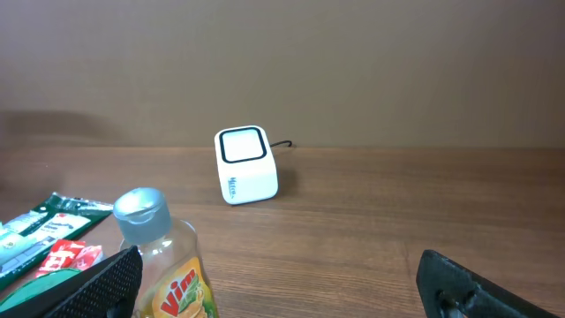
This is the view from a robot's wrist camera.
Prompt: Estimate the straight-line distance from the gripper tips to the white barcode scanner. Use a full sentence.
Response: Distance from the claw tips to the white barcode scanner is estimated at 37.4 centimeters.

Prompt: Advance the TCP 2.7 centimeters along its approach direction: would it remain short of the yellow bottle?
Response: Yes.

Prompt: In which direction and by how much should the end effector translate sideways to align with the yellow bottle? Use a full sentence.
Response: Measured sideways from the fingers, the position of the yellow bottle is 7.2 centimeters to the left.

